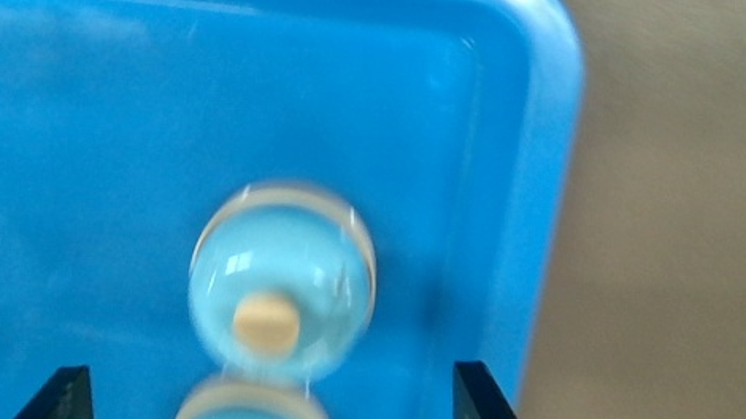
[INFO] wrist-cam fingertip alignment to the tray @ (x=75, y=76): Left 7.2 cm; up 7.9 cm.
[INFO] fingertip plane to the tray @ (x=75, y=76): 6.1 cm.
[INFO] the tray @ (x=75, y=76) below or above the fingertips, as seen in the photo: Above.
